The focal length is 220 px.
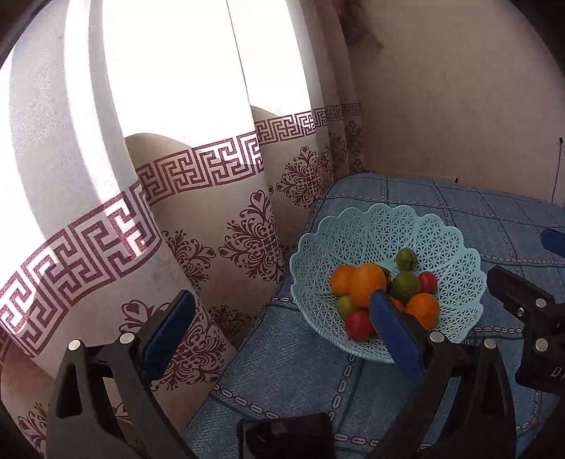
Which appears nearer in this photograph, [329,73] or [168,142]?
[168,142]

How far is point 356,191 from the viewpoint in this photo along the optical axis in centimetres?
42.9

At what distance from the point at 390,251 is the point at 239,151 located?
0.746 ft

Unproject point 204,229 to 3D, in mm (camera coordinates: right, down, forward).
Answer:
(-97, -3, 271)

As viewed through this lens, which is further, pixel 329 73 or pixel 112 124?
pixel 329 73

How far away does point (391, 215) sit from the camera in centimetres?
27.1

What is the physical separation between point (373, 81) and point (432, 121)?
37.9 centimetres

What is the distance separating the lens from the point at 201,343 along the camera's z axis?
0.577 feet

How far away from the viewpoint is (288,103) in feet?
1.199

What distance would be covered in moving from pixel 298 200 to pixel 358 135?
1.672 feet

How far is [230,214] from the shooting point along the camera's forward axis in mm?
255

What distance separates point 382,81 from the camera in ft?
2.781

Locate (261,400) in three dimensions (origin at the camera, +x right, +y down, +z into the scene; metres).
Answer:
(-0.016, 0.150, 0.150)

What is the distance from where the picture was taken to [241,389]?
0.161m

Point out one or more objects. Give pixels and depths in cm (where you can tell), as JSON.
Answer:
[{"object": "blue checked cloth", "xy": [459, 212], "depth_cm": 30.4}, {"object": "pale blue lattice basket", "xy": [381, 226], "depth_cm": 27.7}, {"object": "dark phone-like slab", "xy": [286, 438]}, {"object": "patterned curtain", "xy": [212, 198], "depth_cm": 24.4}]

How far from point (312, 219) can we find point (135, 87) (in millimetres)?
340

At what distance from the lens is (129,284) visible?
11.9 cm
